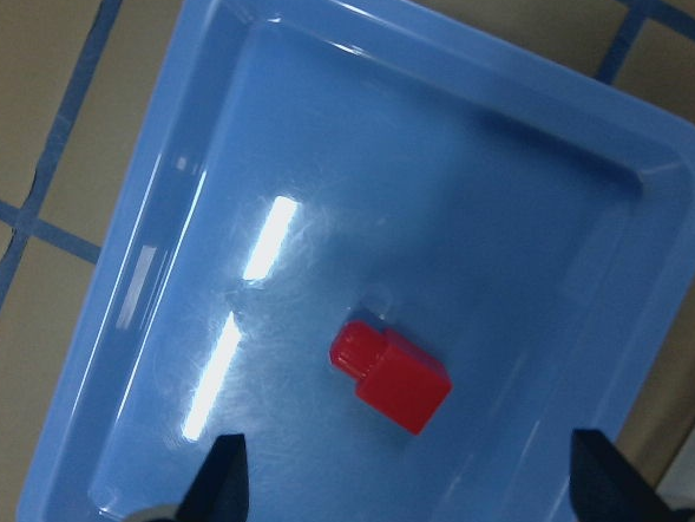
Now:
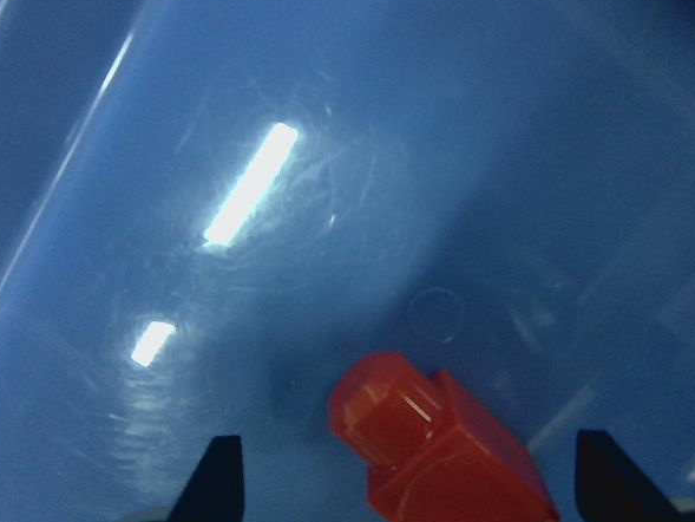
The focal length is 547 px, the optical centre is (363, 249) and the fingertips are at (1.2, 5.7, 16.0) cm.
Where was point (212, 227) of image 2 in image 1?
[253, 273]
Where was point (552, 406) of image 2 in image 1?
[458, 333]
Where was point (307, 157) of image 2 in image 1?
[294, 229]
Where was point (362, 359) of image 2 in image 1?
[344, 329]
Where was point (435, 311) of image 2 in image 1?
[378, 298]
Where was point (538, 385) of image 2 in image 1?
[444, 326]
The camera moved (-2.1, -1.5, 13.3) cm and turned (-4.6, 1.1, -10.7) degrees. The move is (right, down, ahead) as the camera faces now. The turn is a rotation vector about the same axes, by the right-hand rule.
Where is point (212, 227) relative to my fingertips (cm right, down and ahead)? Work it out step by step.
Match in image 1: (253, 273)
Lens distortion: small
Corrected for the turn = (253, 273) rotated by (4.6, -1.1, 10.7) degrees = (243, 207)
Shift in x = 243 - 212 = 31 px
Pixels from centre = 243 - 363 = -120 px
Depth = (focal length × move right - pixels from centre × move ahead) / shift = (547 × (-2.1) - (-120) × 13.3) / 31 = (-1148.7 - (-1596)) / 31 = 447.3 / 31 = 14.4 cm
Right of the camera = (x - centre x) × depth / focal length = (212 - 363) × 14.4 / 547 = -4.0 cm
Down from the camera = (y - centre y) × depth / focal length = (227 - 249) × 14.4 / 547 = -0.6 cm
From the fingertips = (right, down, depth) - fingertips = (-4.0, -0.6, 14.4) - (1.2, 5.7, 16.0) = (-5.2, -6.3, -1.6) cm
Would the fingertips close on that exact spot? no
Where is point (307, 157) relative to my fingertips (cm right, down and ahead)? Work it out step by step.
Match in image 1: (294, 229)
Lens distortion: small, but the parallax is too slight for a reliable depth
Depth by eye ≈ 14.5 cm
Right of the camera = (x - centre x) × depth / focal length = (307 - 363) × 14.5 / 547 = -1.5 cm
Down from the camera = (y - centre y) × depth / focal length = (157 - 249) × 14.5 / 547 = -2.4 cm
From the fingertips = (right, down, depth) - fingertips = (-1.5, -2.4, 14.5) - (1.2, 5.7, 16.0) = (-2.7, -8.1, -1.5) cm
Would the fingertips close on that exact spot? no
